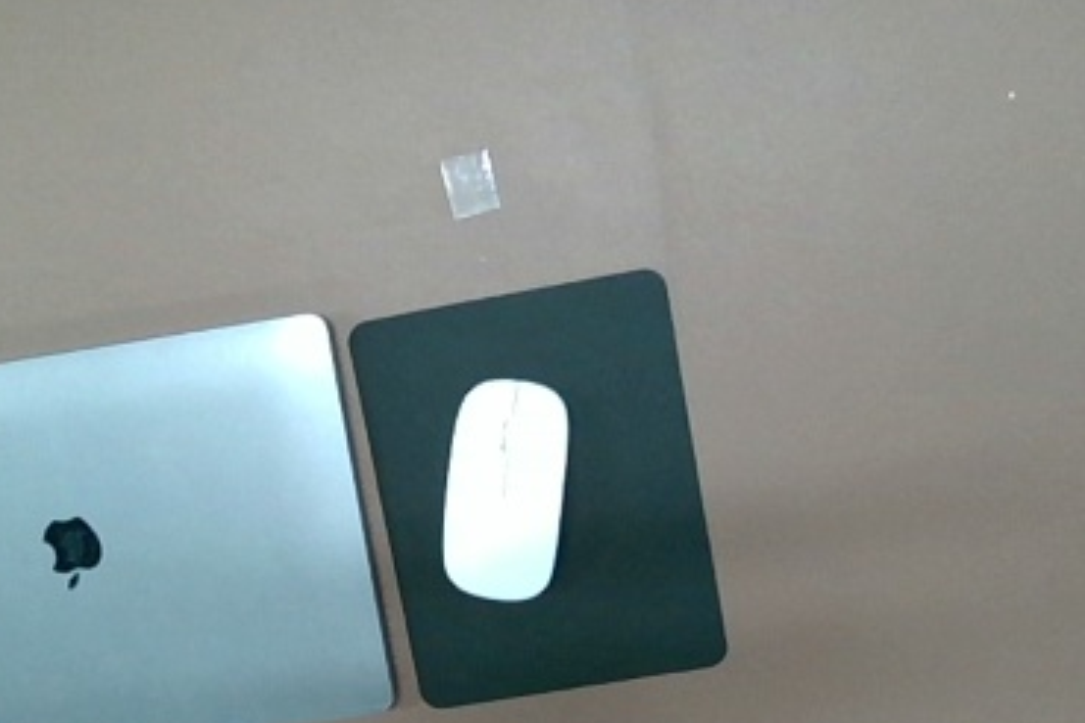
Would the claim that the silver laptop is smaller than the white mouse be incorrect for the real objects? yes
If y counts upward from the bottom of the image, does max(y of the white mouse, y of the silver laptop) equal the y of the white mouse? yes
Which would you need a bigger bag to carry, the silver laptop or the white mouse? the silver laptop
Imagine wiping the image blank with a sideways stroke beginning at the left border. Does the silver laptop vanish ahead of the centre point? yes
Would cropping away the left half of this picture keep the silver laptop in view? no
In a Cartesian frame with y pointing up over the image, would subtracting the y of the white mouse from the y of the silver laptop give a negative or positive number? negative
